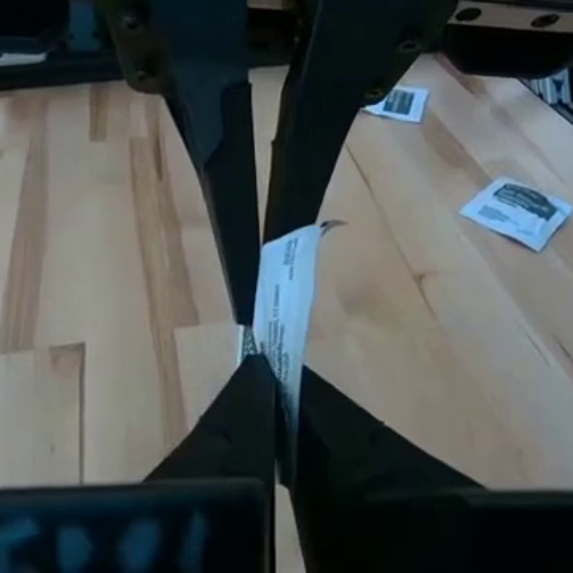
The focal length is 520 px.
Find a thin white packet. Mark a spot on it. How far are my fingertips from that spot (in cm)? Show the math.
Where the fingertips would meet: at (283, 381), depth ≈ 11.0 cm
Thin white packet: at (511, 209), depth ≈ 31.5 cm
Ahead = object depth - fingertip depth = 31.5 - 11.0 = 20.5 cm
Right of the fingertips ≈ 16.0 cm
Down from the fingertips ≈ -6.9 cm
Total distance = √(ahead² + right² + down²) = √(20.5² + 16.0² + (-6.9)²) = 26.9 cm
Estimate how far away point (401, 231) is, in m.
0.306
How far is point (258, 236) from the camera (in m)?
0.114
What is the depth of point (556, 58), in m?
0.143
